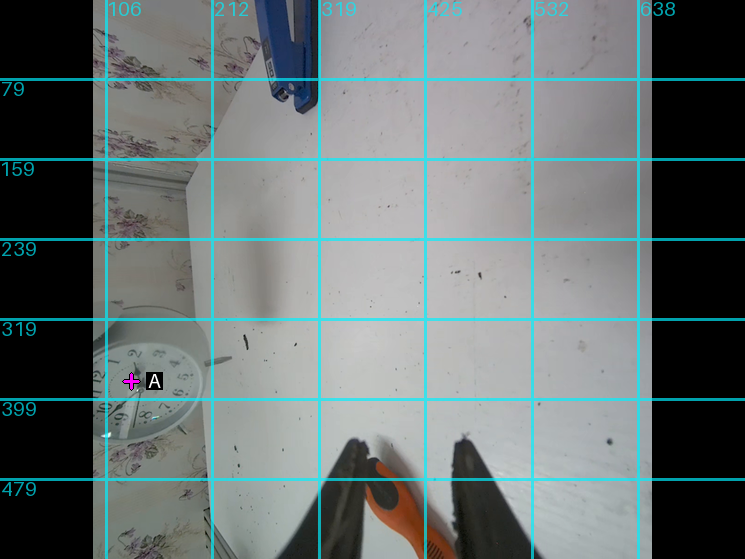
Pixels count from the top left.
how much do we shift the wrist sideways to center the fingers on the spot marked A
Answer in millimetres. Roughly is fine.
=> 289 millimeters to the left.
